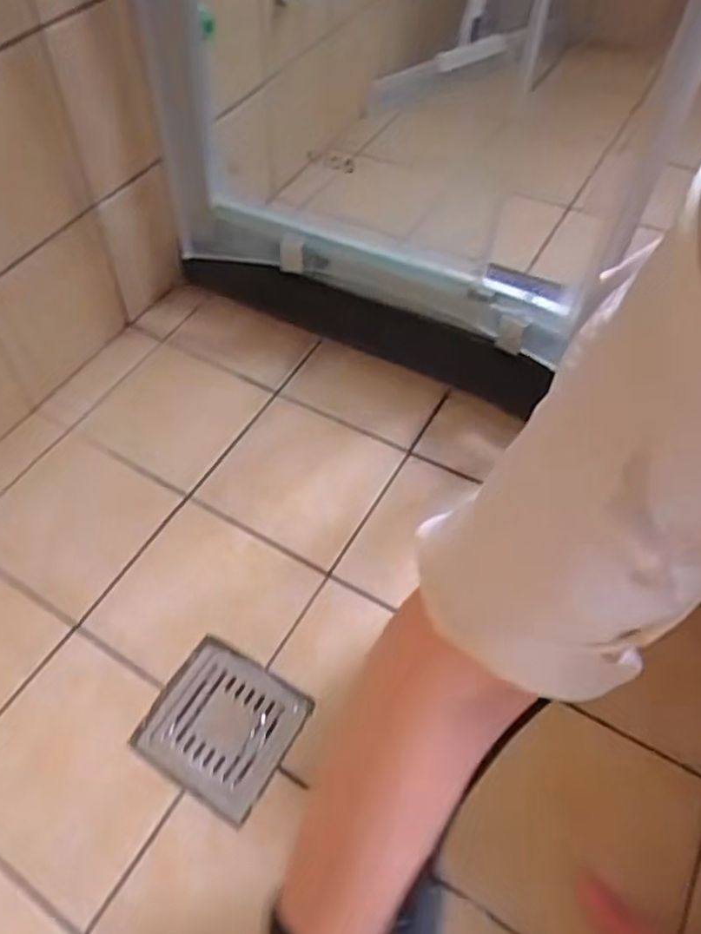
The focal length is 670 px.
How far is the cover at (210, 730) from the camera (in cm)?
49.5
